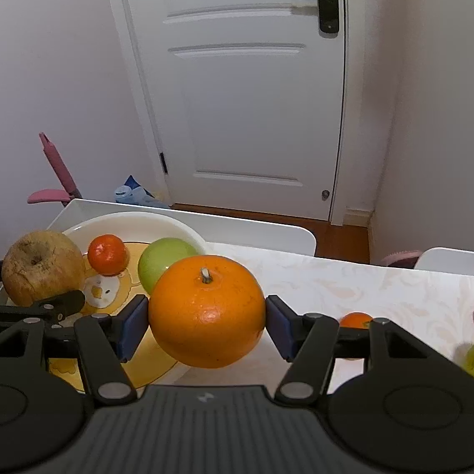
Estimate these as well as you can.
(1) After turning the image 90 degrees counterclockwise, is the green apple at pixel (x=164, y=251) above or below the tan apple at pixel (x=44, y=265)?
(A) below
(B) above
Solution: (B) above
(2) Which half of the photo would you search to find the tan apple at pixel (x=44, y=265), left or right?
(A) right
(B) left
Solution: (B) left
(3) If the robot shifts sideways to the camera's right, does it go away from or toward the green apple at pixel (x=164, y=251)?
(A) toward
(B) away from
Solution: (B) away from
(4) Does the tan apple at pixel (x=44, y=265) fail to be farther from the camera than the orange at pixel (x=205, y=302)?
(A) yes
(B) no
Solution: (B) no
